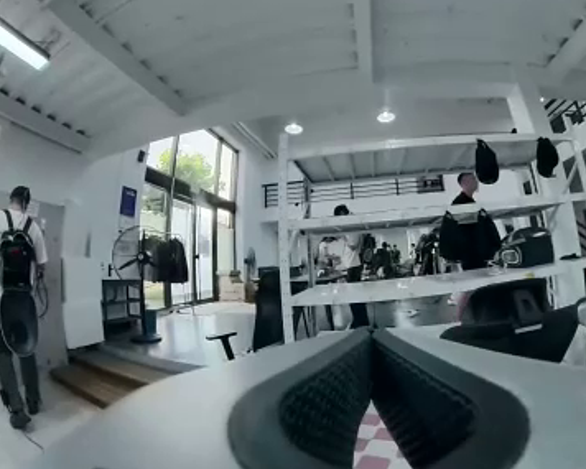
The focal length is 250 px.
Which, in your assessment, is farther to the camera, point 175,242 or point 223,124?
point 175,242

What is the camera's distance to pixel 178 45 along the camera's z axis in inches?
66.06

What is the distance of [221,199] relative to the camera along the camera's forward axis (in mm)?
6682

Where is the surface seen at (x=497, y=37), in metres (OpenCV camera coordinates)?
(1.574, -1.645, 1.185)

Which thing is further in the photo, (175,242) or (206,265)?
(206,265)

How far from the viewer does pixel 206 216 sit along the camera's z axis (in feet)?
19.973

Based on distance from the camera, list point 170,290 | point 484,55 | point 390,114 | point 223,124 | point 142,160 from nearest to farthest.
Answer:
1. point 484,55
2. point 223,124
3. point 142,160
4. point 170,290
5. point 390,114

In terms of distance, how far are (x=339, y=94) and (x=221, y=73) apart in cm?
109.6

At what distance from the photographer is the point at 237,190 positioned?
7.264 m

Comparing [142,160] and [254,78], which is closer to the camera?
[254,78]

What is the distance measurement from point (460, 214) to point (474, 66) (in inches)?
64.74

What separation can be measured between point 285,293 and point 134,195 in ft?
12.316

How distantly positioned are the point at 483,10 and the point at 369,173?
62.13 inches

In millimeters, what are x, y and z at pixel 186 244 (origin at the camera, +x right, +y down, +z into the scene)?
(-2285, 230, 5439)

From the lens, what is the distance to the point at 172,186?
5011 millimetres

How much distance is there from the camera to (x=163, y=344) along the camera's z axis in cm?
288.7

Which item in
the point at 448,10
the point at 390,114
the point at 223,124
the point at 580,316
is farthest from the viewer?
the point at 390,114

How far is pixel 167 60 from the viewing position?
6.018 ft

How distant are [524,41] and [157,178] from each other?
18.747 feet

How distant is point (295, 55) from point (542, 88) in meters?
2.411

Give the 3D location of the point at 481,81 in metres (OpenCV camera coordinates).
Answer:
(1.592, -1.369, 1.510)

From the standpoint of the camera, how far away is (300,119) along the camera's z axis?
635.1cm

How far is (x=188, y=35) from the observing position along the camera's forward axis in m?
1.579
